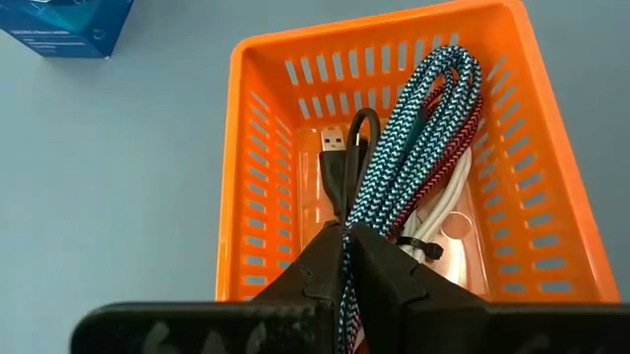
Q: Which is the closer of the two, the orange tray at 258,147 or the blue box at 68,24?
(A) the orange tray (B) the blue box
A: A
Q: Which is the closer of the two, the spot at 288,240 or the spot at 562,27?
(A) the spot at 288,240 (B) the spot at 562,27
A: A
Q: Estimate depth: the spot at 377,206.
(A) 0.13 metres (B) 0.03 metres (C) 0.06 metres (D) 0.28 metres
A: A
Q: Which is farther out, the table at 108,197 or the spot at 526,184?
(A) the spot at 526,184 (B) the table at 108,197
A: B
